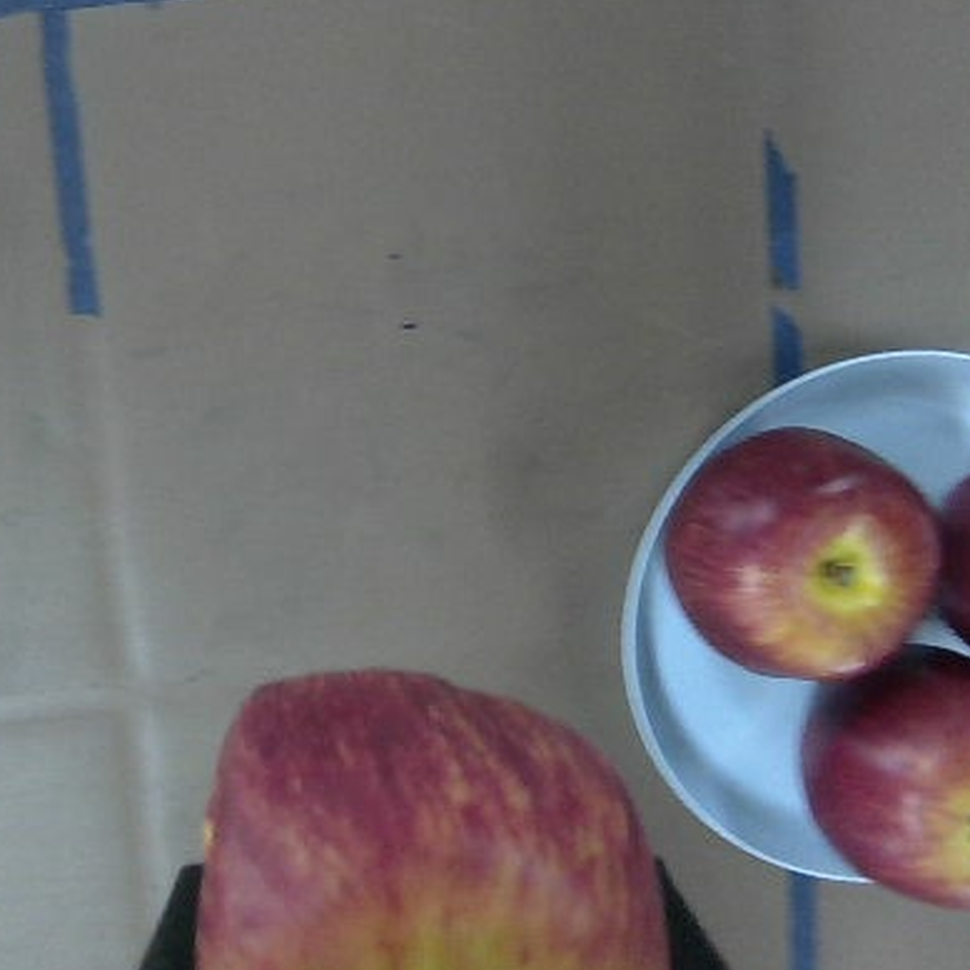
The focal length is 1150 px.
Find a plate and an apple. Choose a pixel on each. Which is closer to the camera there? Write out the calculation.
Plate: at (719, 724), depth ≈ 40.6 cm
Apple: at (432, 928), depth ≈ 10.9 cm
Depths: 10.9 < 40.6
Closer: apple
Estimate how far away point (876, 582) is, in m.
0.33
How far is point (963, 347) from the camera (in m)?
0.39
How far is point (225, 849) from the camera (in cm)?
12.3
